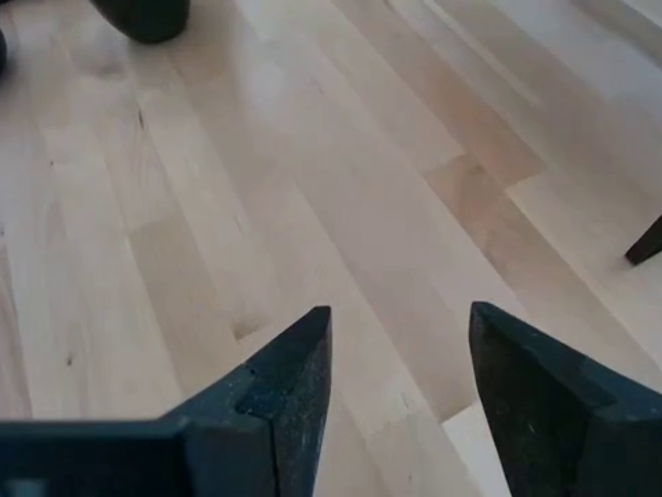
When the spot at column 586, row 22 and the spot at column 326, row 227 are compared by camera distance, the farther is the spot at column 586, row 22.
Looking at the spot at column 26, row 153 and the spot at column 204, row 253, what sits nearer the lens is the spot at column 204, row 253.
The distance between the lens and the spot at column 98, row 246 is 37.4cm.
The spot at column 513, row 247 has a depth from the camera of 32.8cm.
